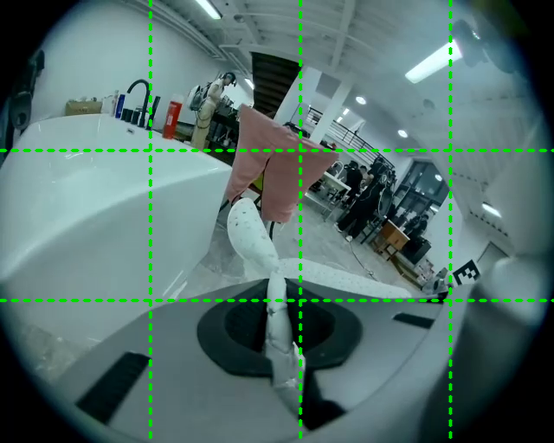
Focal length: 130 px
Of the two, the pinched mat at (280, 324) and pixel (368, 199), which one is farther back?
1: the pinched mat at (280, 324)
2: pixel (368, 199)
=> 2
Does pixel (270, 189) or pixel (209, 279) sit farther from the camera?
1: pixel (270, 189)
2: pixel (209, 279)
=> 1
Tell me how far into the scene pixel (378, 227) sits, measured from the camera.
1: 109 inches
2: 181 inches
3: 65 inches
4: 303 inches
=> 1
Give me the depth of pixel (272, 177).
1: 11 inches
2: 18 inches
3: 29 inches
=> 3
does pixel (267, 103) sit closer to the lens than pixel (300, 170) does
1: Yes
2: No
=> 2
